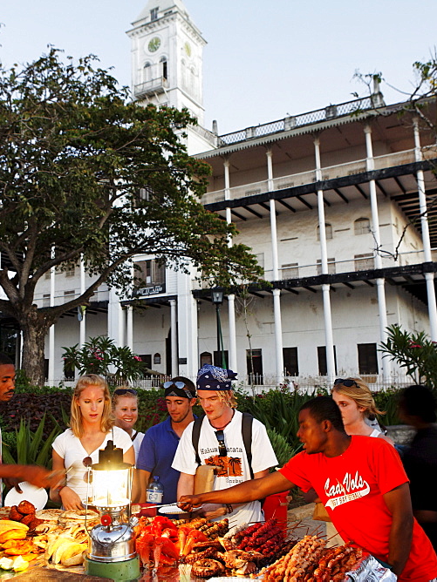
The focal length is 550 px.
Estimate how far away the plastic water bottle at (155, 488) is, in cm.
343.2
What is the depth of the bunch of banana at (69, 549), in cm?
264.6
